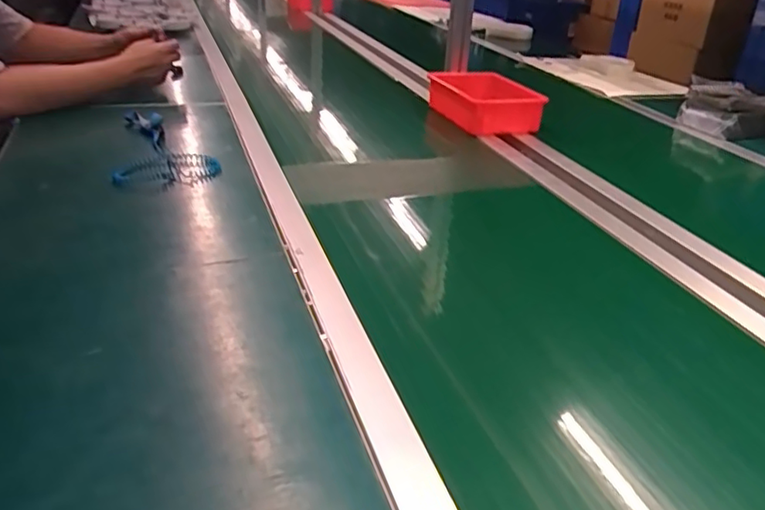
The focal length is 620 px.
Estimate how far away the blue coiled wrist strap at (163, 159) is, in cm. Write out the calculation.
Opposite edges: (112, 172), (221, 171)
True span ≈ 17.9 cm
Span in the image = √((221 - 112)² + (172 - 171)²) = 109 px
Depth = focal length · true span / span in the image = 620 · 17.9 / 109 = 101.8 cm
